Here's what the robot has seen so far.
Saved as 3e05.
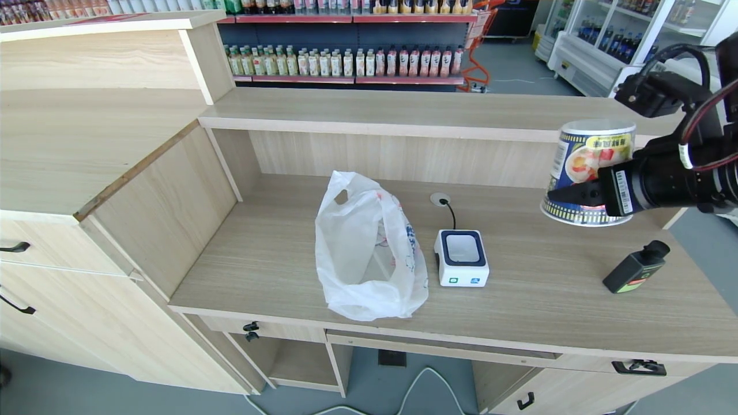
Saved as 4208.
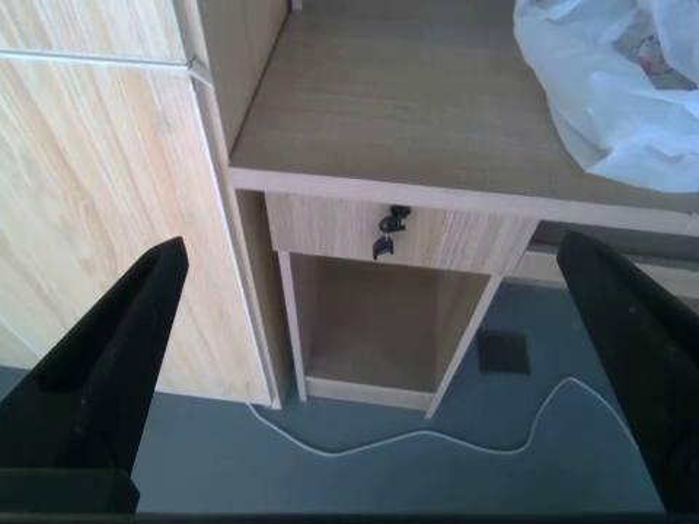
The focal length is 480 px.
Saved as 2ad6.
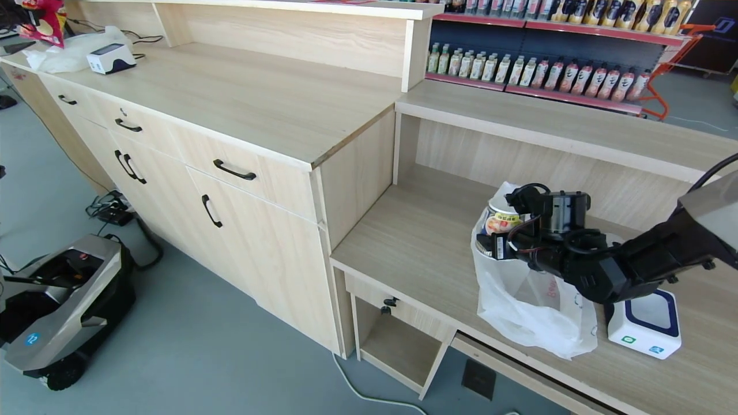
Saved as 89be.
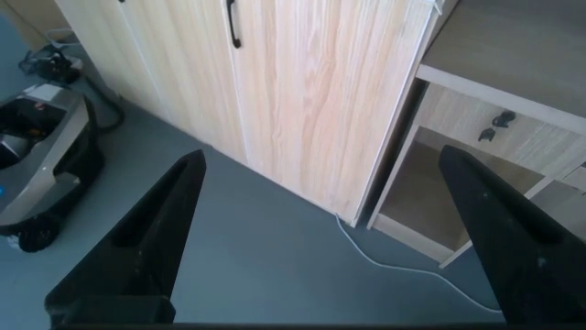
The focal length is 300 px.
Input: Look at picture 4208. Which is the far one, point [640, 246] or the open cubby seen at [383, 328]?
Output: The open cubby seen at [383, 328]
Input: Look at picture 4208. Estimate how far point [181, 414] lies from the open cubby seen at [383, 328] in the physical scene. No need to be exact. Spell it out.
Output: Eighteen inches
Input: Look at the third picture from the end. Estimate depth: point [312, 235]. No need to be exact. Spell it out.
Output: Twenty-one inches
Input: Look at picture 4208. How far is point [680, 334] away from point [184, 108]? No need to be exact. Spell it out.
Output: Fifteen inches
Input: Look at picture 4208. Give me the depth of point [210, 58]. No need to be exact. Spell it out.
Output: Fifteen inches
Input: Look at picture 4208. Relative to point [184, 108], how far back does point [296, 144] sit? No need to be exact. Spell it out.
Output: Three inches
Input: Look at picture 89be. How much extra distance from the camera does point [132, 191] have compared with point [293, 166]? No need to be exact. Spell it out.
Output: Six inches
